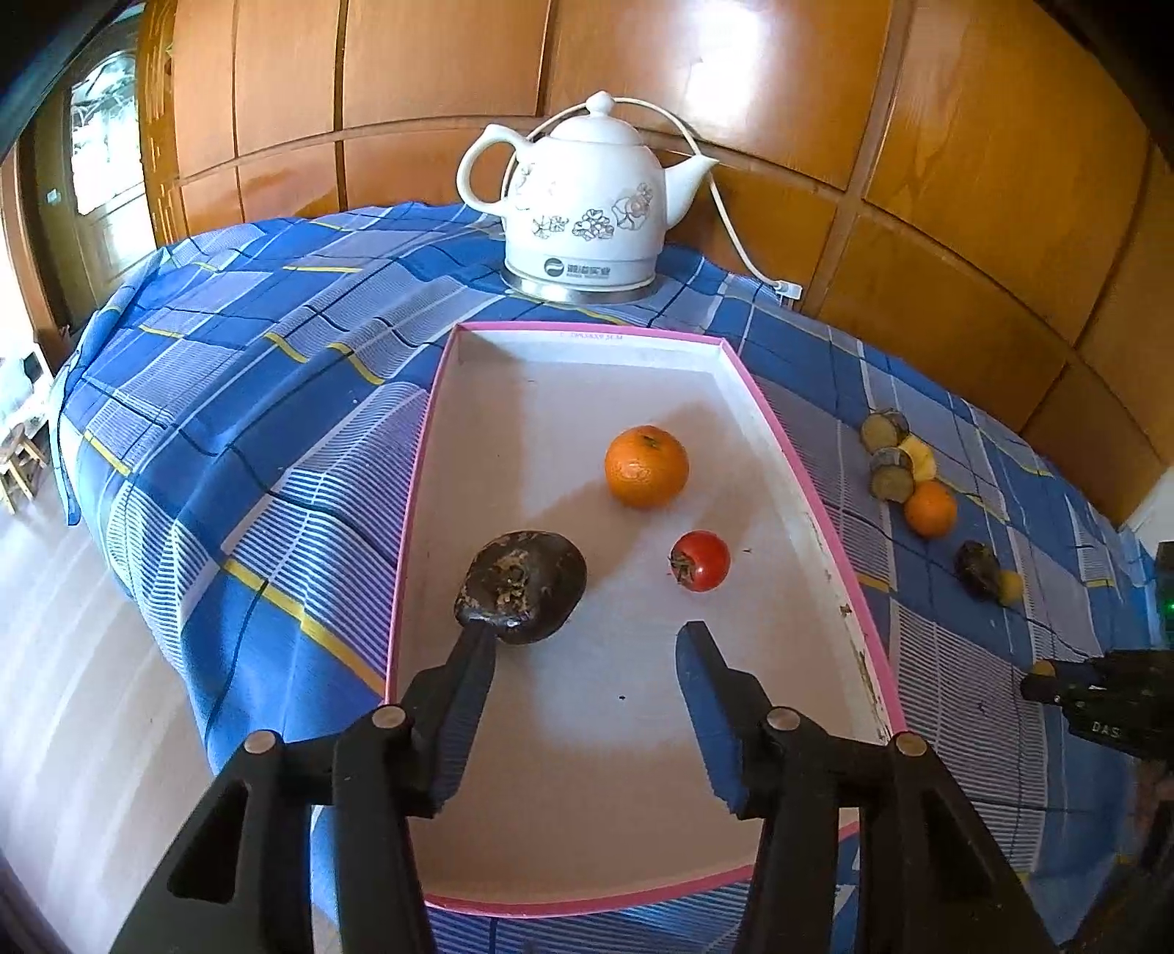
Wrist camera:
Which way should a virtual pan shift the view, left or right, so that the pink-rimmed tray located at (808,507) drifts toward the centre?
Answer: right
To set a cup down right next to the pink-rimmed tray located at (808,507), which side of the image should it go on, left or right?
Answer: right
